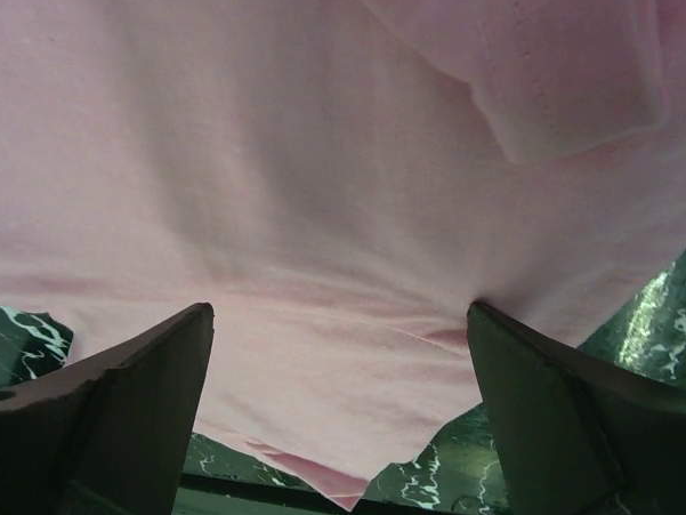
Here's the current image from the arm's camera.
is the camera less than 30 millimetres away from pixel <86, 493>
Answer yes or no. No
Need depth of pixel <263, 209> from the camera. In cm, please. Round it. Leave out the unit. 13
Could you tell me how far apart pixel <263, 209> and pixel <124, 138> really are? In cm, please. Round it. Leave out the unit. 4
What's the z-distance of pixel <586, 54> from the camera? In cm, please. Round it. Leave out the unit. 9
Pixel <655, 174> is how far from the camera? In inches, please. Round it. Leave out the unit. 4
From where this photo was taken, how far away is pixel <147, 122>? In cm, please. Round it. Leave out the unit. 12
